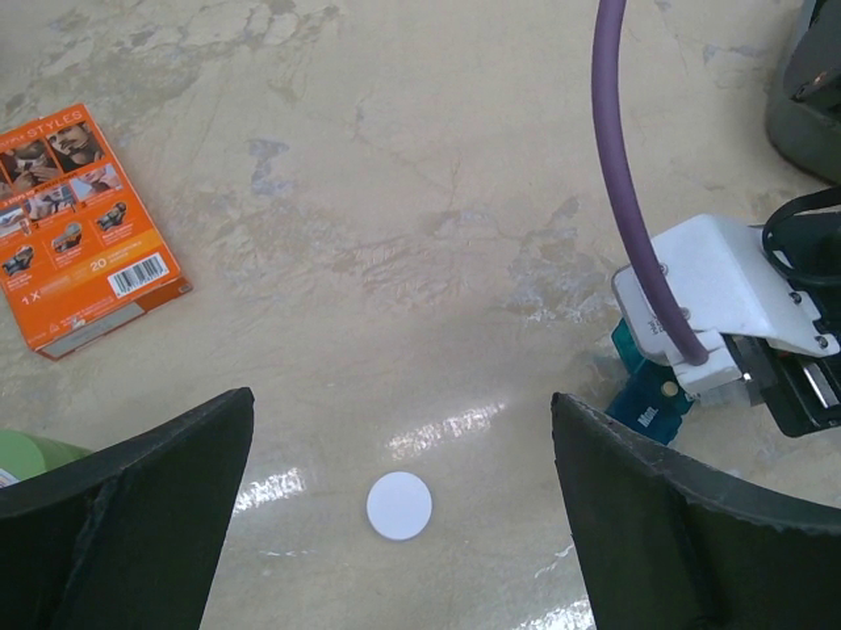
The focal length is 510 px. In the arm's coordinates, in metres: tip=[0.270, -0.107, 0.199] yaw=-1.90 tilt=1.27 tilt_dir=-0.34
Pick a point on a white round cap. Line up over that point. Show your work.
White round cap: pixel (398, 498)
Going straight down, the gripper lands at: (401, 481)
Error right in the picture: about -0.002 m
Error up in the picture: about -0.010 m
Picture right, in the arm's axes = (cos(yaw), sin(yaw)) = (cos(-1.90), sin(-1.90)) = (-0.323, -0.946)
Picture up, in the arm's axes = (-sin(yaw), cos(yaw)) = (0.946, -0.323)
Move = error right * picture right + error up * picture up = -0.002 * (-0.323, -0.946) + (-0.010) * (0.946, -0.323) = (-0.009, 0.005) m
Goal = tip + move = (0.270, -0.107) + (-0.009, 0.005) = (0.261, -0.102) m
Length of the move = sqrt((-0.009)^2 + 0.005^2) = 0.010 m
Lined up already (within 0.02 m)? 0.010 < 0.02, so yes
